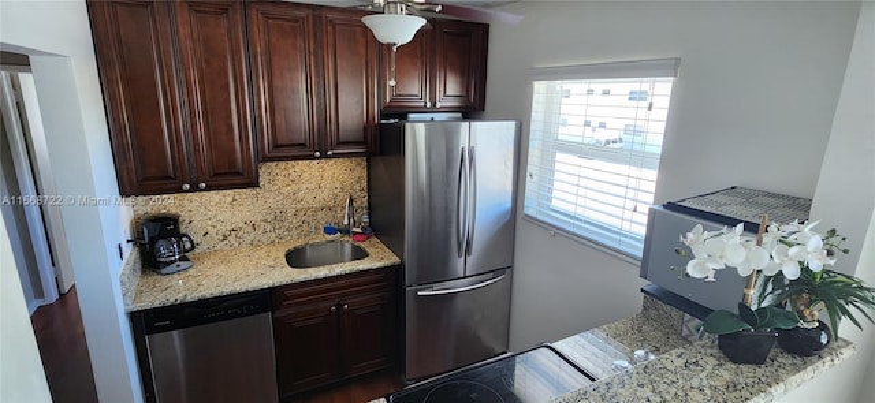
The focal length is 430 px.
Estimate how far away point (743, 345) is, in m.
1.07
